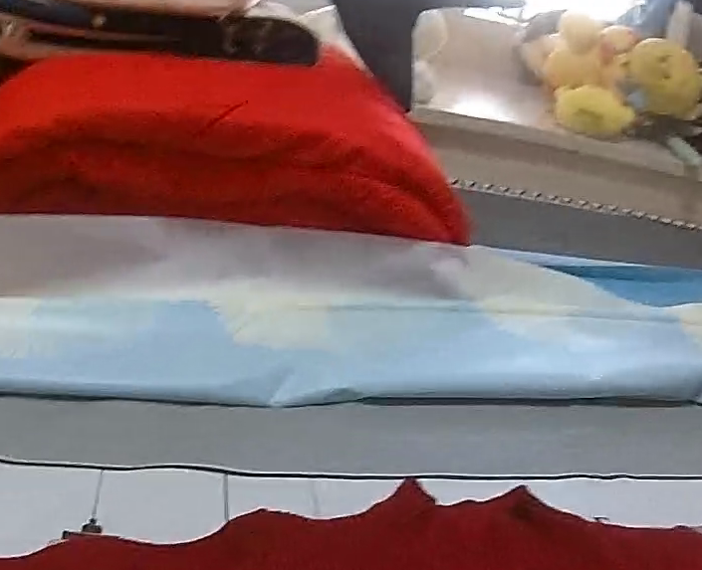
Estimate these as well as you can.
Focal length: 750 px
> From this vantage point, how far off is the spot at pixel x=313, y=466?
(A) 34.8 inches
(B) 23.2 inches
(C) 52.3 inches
B
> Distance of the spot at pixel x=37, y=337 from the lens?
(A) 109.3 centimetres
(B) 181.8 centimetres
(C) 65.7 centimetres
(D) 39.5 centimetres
C
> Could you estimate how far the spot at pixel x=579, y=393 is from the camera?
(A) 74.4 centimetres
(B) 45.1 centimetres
A
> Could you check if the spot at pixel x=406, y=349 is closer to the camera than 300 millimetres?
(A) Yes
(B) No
B
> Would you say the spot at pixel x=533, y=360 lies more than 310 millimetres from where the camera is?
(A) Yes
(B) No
A
